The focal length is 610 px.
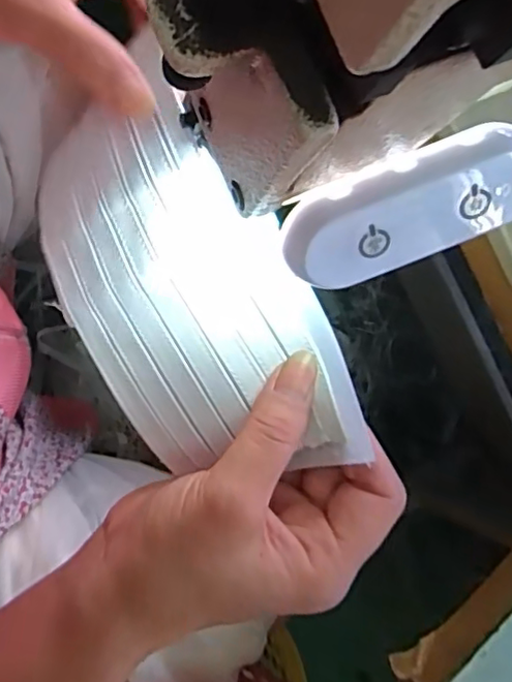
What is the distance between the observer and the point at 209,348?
0.268 m

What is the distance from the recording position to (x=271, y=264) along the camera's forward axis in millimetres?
257

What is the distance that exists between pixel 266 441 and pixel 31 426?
1.134 ft

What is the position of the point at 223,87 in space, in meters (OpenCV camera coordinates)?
(-0.010, -0.074, 0.169)

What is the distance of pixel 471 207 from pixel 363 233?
0.033m

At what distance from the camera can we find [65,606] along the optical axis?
0.262 metres

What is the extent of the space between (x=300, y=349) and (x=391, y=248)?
0.082 meters

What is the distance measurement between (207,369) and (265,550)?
0.073 meters

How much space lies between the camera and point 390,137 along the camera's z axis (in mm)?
188

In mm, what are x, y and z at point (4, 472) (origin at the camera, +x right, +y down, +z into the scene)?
(-200, 100, 466)

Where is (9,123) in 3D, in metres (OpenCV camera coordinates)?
(-0.222, -0.198, 0.495)

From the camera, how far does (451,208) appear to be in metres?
0.193

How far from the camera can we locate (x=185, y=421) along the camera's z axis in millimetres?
281

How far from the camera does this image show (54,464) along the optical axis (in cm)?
52.4

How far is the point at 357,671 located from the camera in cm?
119.5

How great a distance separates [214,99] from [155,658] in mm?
467

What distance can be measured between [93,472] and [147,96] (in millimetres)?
397

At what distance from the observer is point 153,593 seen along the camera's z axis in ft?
0.806
